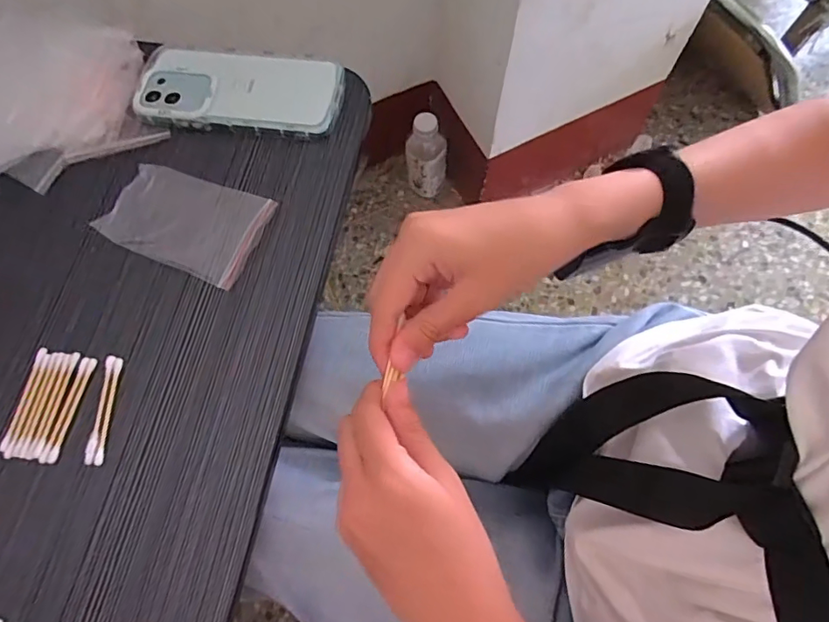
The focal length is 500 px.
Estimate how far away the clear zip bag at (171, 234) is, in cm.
37.6
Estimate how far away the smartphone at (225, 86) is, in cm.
41.4
